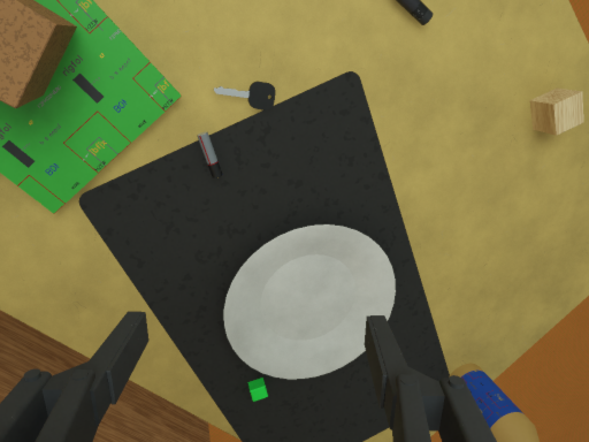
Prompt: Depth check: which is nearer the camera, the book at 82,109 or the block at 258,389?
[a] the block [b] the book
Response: b

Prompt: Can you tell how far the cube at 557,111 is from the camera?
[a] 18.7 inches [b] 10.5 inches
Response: a

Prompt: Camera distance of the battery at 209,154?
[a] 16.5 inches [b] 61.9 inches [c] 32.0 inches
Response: a

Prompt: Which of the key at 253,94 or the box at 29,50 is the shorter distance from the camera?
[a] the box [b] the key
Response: a

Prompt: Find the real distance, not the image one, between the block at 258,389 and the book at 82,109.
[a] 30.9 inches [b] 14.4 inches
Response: b

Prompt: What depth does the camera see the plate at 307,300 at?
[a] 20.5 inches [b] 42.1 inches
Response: a

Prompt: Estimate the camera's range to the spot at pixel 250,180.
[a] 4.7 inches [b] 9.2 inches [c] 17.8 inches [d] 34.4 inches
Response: c

